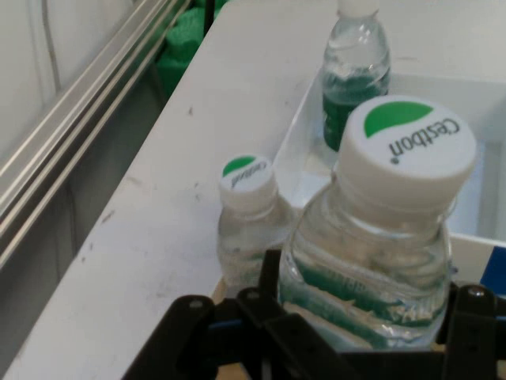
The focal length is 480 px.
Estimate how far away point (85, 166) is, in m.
0.825
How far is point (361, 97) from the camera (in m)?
0.421
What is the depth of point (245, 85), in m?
0.640
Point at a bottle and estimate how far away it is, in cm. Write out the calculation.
Location: (356, 71)
Opposite edges: (322, 75), (389, 75)
Apparent size = 389 − 322 = 67 px
Real size ≈ 5.8 cm
Depth = focal length × real size / apparent size = 480 × 5.8 / 67 = 41.6 cm
